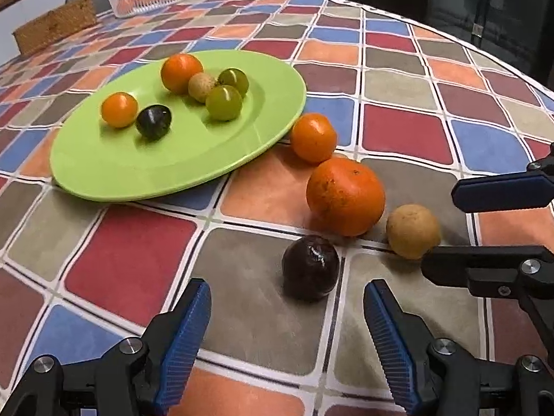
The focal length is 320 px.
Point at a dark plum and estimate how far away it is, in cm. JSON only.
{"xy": [309, 268], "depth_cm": 13.3}
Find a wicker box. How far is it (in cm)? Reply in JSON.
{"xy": [55, 25], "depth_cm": 59.9}
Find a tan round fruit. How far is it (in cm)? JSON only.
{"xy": [413, 231], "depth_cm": 13.9}
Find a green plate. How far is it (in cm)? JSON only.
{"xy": [109, 173], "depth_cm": 19.2}
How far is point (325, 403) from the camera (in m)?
0.11
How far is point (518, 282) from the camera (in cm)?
8.4
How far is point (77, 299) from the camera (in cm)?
14.2
